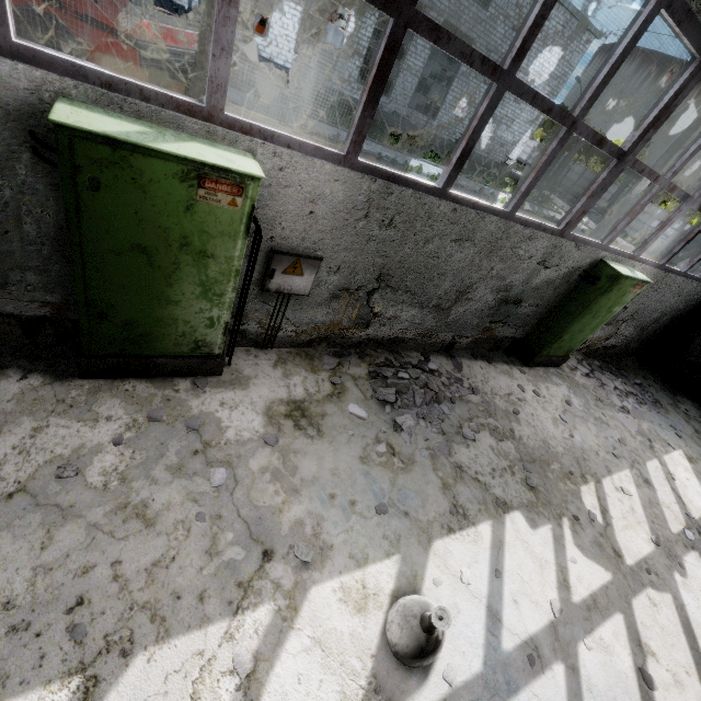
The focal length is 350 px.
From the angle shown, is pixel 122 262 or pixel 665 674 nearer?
pixel 122 262

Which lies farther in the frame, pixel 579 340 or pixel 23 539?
pixel 579 340

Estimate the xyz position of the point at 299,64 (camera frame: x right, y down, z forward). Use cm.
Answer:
(-318, -1790, 2191)

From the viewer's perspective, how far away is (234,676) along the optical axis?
2.55m

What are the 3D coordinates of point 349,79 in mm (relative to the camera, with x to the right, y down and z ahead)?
(-37, -18152, 23469)

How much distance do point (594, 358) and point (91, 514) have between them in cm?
1115

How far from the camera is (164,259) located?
10.1 ft

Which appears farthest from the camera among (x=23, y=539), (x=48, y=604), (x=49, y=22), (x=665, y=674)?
(x=49, y=22)

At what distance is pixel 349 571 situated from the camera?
335cm

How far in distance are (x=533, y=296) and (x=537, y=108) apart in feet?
11.5

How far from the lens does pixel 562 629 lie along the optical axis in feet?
12.4

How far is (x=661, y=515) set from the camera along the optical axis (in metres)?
5.83

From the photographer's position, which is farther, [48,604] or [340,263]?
[340,263]

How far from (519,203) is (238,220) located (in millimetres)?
3843

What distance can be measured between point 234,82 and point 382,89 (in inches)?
711

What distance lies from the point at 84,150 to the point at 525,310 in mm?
6941

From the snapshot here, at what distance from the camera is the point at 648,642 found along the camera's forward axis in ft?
13.3

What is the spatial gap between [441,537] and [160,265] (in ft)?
13.3

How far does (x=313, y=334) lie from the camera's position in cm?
520

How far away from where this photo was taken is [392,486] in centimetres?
421

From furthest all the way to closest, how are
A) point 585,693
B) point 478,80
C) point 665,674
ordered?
1. point 478,80
2. point 665,674
3. point 585,693

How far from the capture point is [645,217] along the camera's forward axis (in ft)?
126

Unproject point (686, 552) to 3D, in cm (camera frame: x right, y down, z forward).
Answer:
(519, 312, 542)
